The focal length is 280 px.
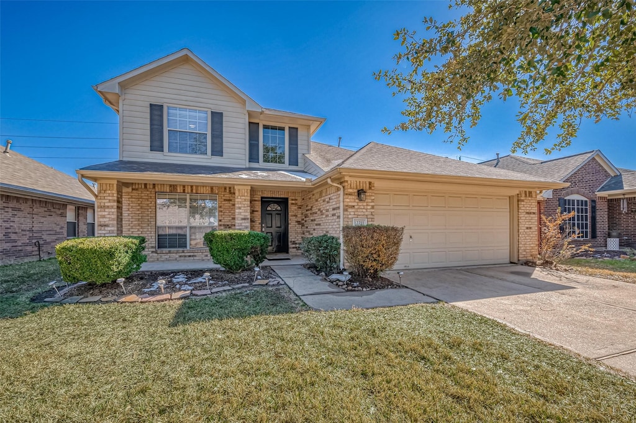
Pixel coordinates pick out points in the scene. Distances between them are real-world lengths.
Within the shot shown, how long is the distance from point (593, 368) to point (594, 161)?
16005 mm

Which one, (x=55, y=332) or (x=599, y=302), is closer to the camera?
(x=55, y=332)

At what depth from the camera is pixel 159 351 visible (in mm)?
3014

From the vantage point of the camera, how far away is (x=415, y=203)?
7836mm

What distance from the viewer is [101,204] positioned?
7.68m

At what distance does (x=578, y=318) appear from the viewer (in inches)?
158

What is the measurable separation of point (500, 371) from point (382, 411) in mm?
1337

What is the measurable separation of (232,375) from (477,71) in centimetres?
449

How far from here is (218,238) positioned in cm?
672

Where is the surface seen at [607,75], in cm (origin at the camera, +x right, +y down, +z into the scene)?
(420, -198, 406)

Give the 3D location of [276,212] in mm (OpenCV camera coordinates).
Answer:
(-1601, 47, 10672)

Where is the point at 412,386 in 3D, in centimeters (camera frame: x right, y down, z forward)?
(81, 150, 239)

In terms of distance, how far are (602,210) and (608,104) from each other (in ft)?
41.5

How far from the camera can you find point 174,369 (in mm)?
2645

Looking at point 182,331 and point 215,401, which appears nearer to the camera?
point 215,401

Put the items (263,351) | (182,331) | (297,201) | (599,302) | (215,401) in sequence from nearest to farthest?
(215,401), (263,351), (182,331), (599,302), (297,201)

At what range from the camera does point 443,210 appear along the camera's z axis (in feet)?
26.6

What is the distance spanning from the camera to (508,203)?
889cm

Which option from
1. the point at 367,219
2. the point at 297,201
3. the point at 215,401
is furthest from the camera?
the point at 297,201

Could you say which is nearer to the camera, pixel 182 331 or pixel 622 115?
pixel 182 331

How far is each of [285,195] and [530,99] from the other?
299 inches

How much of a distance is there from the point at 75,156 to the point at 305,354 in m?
31.6

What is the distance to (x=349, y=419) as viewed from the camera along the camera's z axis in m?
2.00
